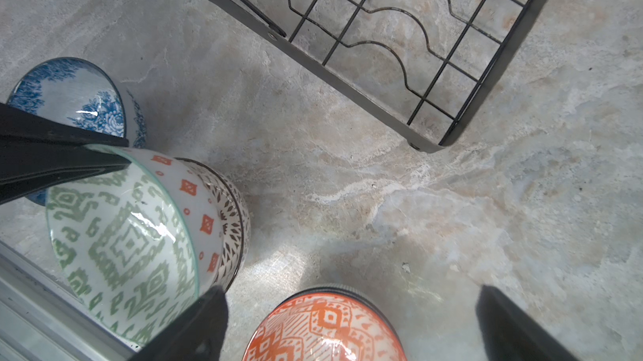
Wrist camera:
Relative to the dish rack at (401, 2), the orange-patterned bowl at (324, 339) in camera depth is closer.
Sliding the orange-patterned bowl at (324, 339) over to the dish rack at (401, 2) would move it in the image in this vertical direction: up.
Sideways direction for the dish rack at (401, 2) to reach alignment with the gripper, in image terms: left.
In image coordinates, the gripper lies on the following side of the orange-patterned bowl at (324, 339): right.
